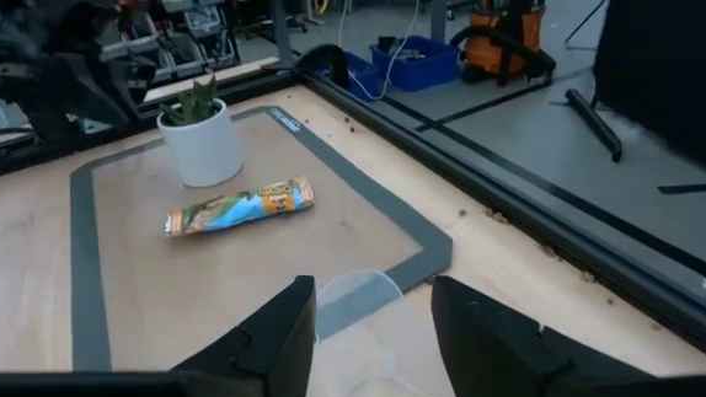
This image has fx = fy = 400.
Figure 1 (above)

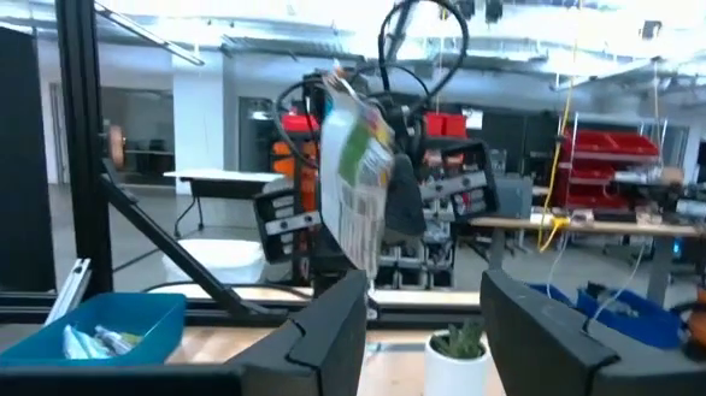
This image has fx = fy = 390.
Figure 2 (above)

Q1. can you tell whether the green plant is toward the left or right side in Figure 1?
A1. Left

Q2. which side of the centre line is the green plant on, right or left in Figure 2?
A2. Right

